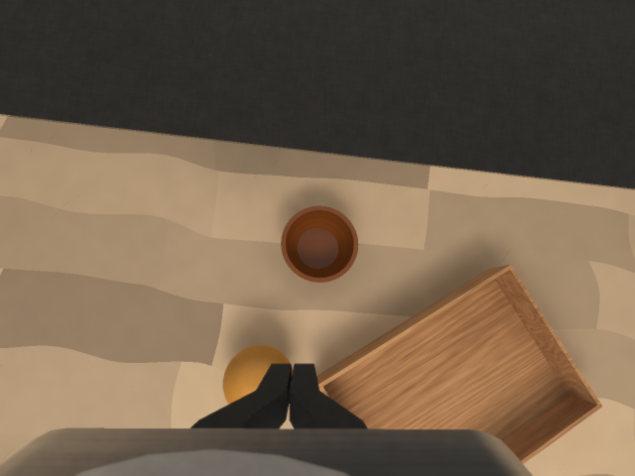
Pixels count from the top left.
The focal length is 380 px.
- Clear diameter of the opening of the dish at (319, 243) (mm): 45
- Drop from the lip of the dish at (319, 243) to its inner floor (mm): 19
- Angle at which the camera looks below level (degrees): 79
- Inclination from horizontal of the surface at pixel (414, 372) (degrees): 0
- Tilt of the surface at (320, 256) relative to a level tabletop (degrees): 0
